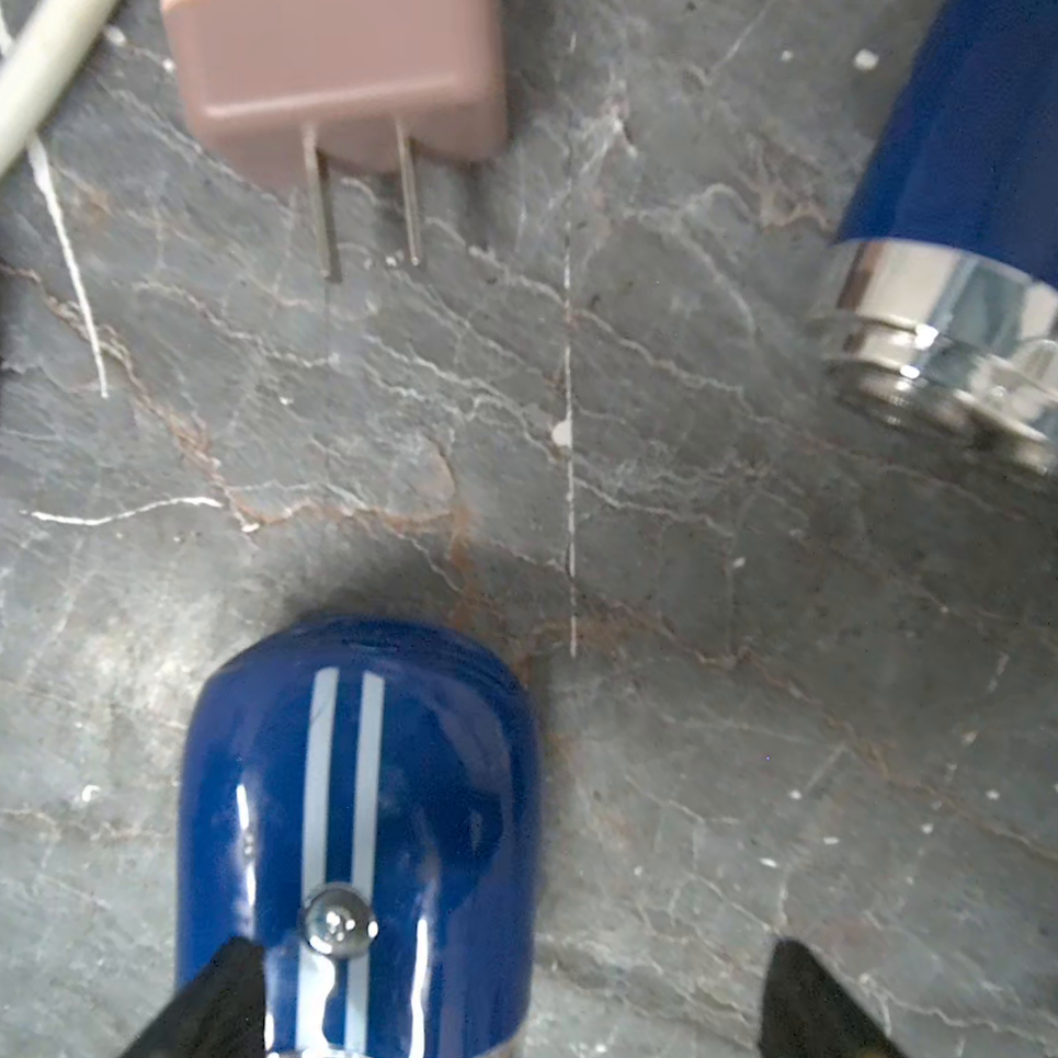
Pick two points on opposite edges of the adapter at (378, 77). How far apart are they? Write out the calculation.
Physical span ≈ 4.0 cm
Opposite edges: (181, 90), (503, 69)
Span in the image = √((503 - 181)² + (90 - 69)²) = 323 px
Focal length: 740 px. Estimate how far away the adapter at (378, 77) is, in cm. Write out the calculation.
Distance from the camera = focal length × physical span / span in the image = 740 × 4.0 / 323 = 9.2 cm
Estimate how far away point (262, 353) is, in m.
0.120
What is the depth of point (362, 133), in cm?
9.6
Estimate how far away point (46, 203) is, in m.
0.117
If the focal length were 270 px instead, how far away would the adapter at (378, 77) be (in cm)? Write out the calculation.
Distance from the camera = focal length × physical span / span in the image = 270 × 4.0 / 323 = 3.3 cm
